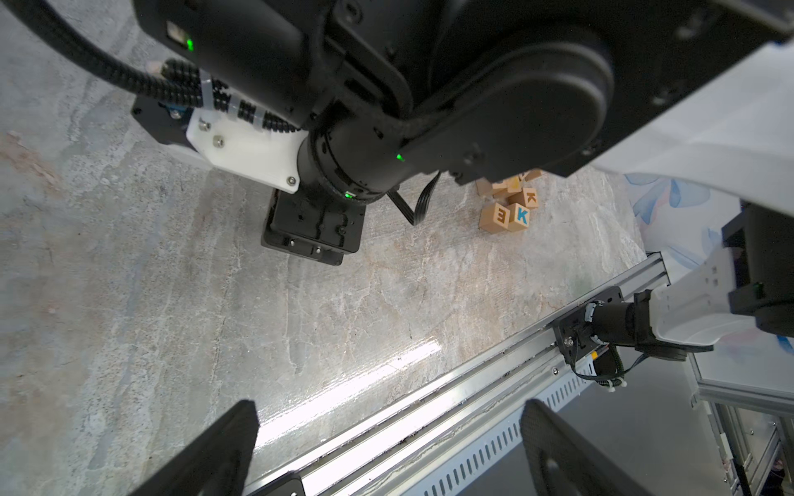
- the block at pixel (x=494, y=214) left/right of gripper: right
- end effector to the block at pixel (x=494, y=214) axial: 31.7 centimetres
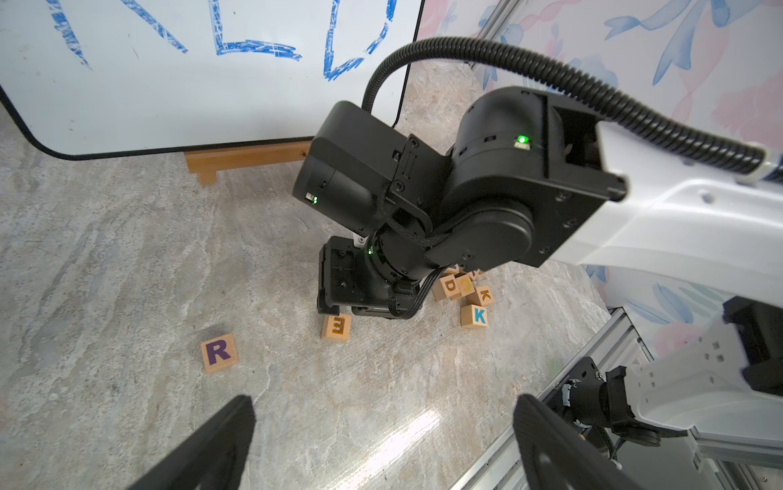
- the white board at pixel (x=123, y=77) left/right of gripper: left
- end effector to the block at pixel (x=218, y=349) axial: 14.6 centimetres
